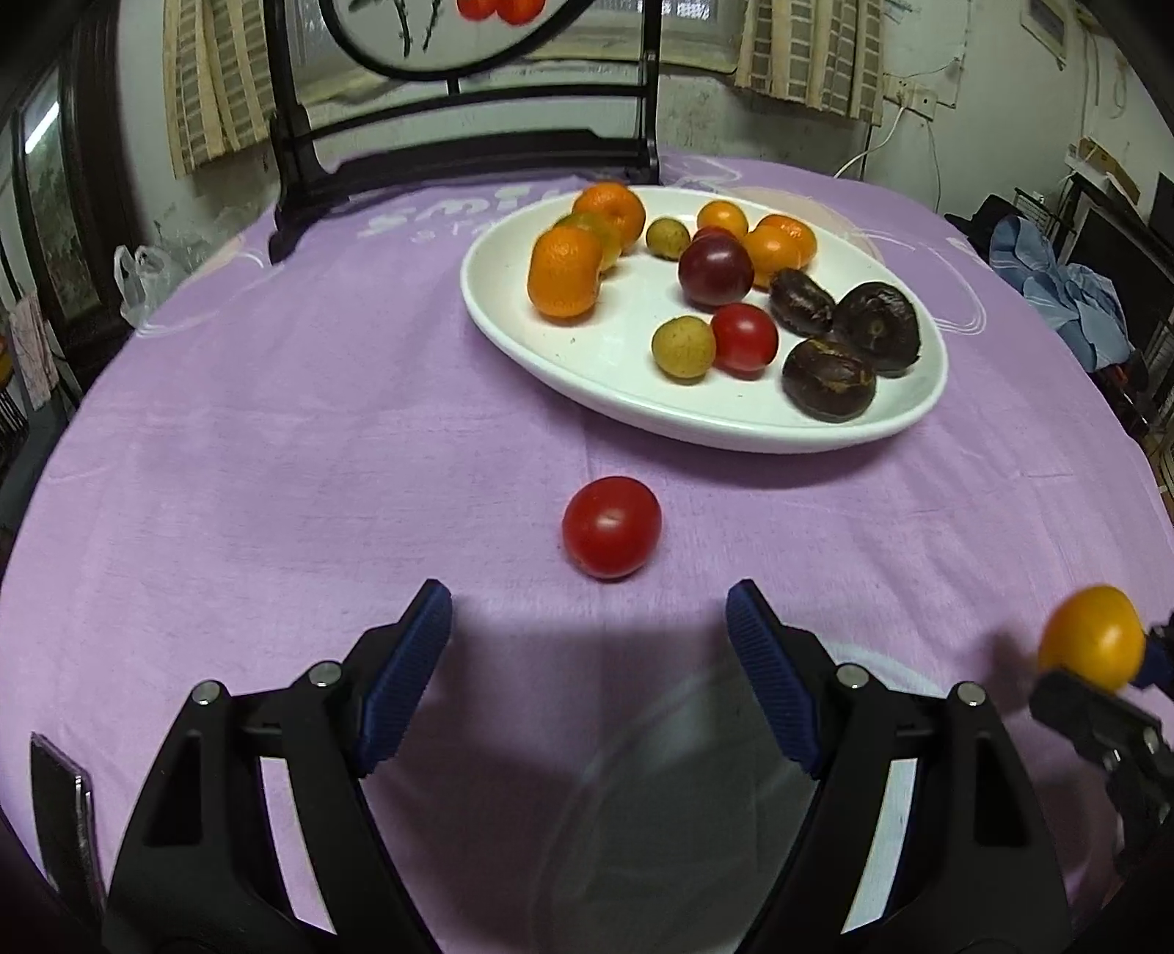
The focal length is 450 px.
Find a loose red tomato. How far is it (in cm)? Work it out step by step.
Location: (610, 525)
Opposite edges: (590, 576), (631, 477)
Size in the image = sqrt((631 - 590)^2 + (576 - 477)^2) = 107 px
Actual size ≈ 3.1 cm
Distance from the camera = focal length * actual size / size in the image = 450 * 3.1 / 107 = 13.0 cm
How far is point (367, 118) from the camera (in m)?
0.284
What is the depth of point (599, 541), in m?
0.124
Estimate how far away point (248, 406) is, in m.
0.182
